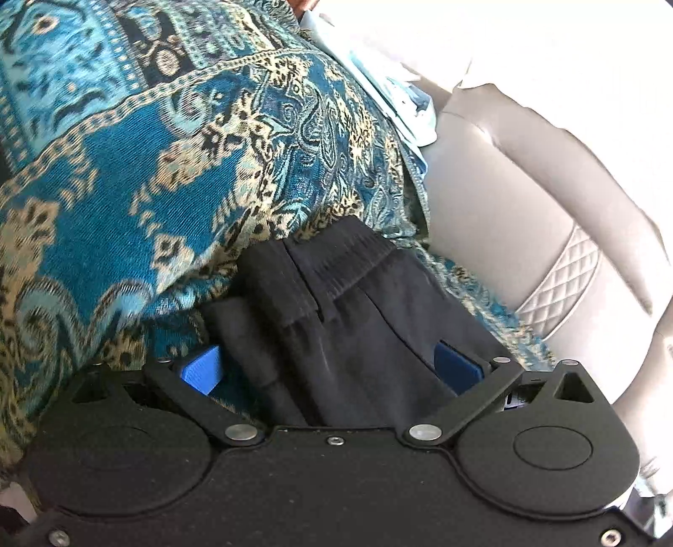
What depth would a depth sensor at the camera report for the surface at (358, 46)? about 40.9 cm
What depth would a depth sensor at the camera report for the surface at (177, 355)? about 12.3 cm
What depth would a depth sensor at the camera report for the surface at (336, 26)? about 39.7 cm
